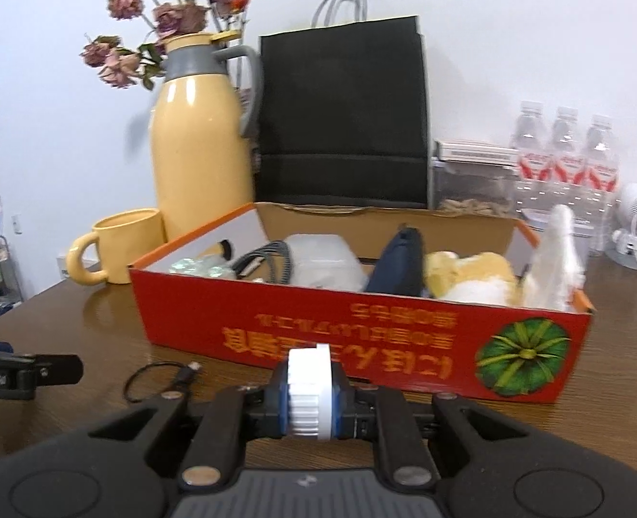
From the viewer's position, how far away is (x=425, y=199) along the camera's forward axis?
475 millimetres

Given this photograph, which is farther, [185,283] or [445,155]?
[445,155]

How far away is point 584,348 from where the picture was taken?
0.798 feet

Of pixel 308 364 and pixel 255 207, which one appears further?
pixel 255 207

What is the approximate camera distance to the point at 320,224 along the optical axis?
441 millimetres

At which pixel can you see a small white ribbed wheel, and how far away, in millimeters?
[308,393], 99 millimeters

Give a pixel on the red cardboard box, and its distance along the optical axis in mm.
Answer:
(356, 328), 210 mm

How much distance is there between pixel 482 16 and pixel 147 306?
622mm

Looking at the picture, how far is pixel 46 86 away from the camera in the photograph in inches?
33.19

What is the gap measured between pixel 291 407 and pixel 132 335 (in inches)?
10.19

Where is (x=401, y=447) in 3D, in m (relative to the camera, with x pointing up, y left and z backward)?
(-0.037, -0.017, -0.063)

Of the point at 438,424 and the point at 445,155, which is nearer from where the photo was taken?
the point at 438,424

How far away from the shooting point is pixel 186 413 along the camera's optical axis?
0.08 metres

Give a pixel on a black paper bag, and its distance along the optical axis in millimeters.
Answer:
[341,110], 483 millimeters

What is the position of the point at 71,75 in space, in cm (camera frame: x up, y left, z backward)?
(57.3, 73.4, -78.7)

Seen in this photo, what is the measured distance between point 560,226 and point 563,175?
323 mm

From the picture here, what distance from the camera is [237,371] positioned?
24.7 centimetres

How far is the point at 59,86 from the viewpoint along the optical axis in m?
0.82

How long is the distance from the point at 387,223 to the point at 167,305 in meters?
0.26

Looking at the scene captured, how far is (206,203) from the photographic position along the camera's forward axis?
441 millimetres
